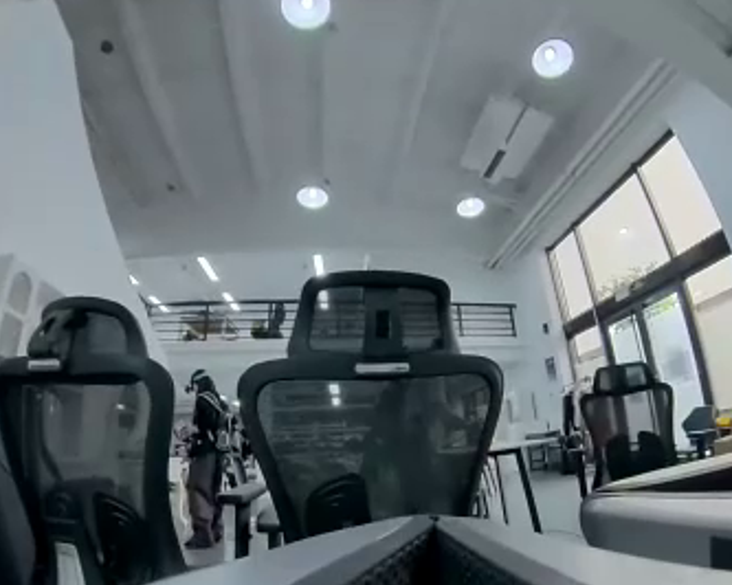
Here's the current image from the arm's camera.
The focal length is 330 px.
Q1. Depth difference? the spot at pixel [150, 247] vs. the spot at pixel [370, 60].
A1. About 5.9 feet

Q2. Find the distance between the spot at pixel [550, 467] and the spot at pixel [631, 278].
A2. About 10.2 feet

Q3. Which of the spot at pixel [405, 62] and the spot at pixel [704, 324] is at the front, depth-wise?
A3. The spot at pixel [704, 324]

